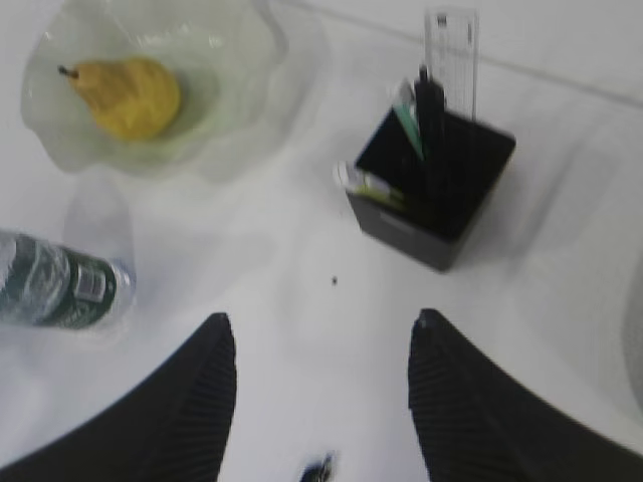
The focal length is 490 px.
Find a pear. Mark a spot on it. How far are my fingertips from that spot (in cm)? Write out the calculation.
Where the fingertips would meet: at (318, 325), depth ≈ 12.1 cm
Pear: at (127, 95), depth ≈ 39.6 cm
Ahead = object depth - fingertip depth = 39.6 - 12.1 = 27.5 cm
Right of the fingertips ≈ -15.5 cm
Down from the fingertips ≈ -12.6 cm
Total distance = √(ahead² + right² + down²) = √(27.5² + (-15.5)² + (-12.6)²) = 34.0 cm
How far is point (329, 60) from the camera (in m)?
0.441
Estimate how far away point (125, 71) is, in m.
0.396
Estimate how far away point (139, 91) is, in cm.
40.0
